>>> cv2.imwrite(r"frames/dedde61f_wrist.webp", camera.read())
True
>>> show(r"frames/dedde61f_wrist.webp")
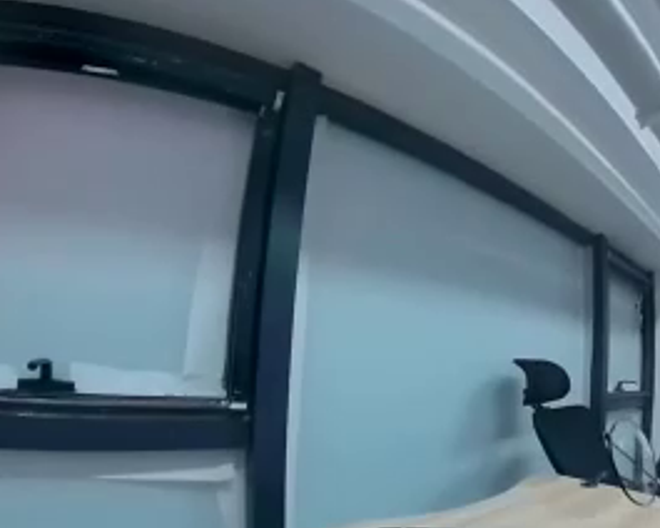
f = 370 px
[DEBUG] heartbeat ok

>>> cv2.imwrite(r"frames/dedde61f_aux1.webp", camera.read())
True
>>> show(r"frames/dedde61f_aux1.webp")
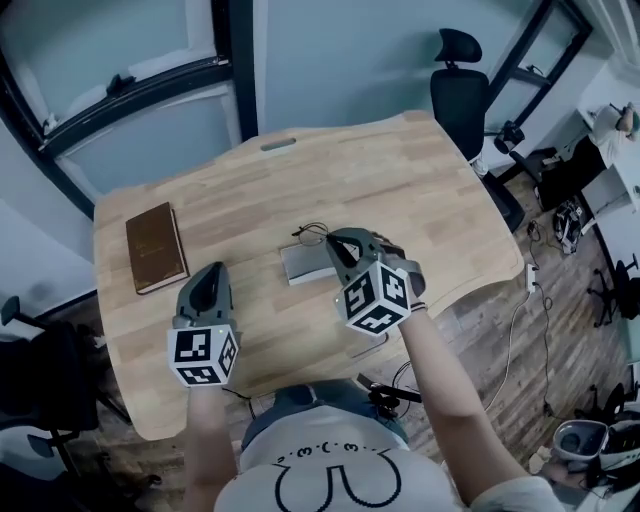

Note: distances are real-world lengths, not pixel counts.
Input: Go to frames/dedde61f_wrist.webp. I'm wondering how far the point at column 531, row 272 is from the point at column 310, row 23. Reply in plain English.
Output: I'd say 1194 mm.
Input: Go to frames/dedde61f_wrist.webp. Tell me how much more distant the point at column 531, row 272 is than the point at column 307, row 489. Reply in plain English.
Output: Around 568 mm, I think.
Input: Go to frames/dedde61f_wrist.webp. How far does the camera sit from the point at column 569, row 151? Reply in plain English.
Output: Its depth is about 1120 mm.
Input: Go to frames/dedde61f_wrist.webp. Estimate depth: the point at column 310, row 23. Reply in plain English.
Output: 825 mm, roughly.
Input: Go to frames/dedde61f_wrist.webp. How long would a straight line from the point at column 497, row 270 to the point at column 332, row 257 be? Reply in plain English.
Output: About 678 mm.
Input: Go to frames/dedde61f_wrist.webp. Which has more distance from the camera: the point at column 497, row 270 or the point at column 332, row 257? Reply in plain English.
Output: The point at column 497, row 270 lies farther out.
